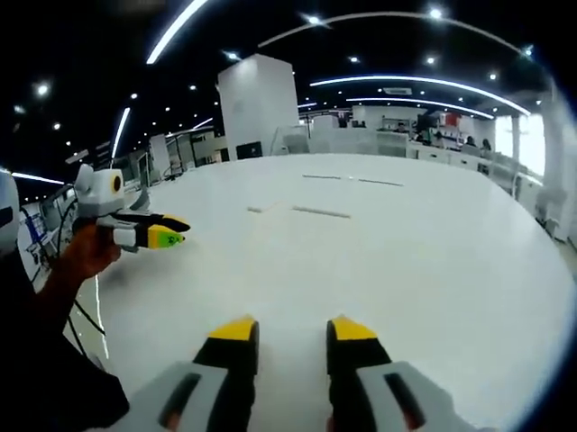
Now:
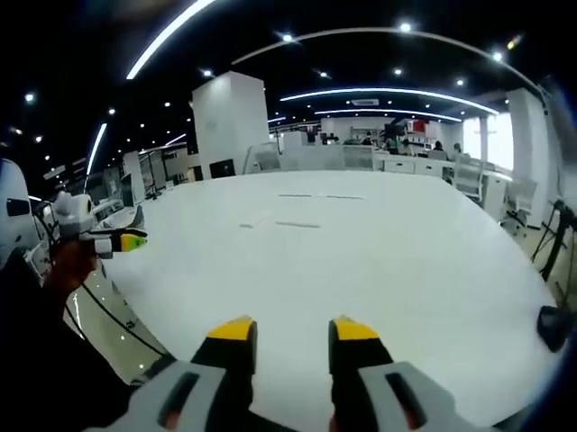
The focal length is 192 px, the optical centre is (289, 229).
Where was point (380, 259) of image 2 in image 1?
[435, 274]
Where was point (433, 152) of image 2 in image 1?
[466, 147]
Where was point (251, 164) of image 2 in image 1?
[278, 146]
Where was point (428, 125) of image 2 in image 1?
[461, 120]
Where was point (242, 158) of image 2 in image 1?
[269, 141]
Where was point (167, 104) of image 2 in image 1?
[192, 88]
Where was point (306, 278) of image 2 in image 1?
[324, 300]
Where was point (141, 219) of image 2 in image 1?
[146, 200]
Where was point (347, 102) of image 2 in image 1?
[379, 90]
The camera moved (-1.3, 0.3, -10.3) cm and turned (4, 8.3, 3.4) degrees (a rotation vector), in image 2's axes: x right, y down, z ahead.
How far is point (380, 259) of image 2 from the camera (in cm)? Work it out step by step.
Match in image 1: (435, 274)
Lens distortion: too large to triangulate
Estimated depth ≈ 26.8 cm
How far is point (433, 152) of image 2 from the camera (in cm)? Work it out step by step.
Match in image 1: (466, 147)
Lens distortion: too large to triangulate
Estimated depth ≈ 294.4 cm
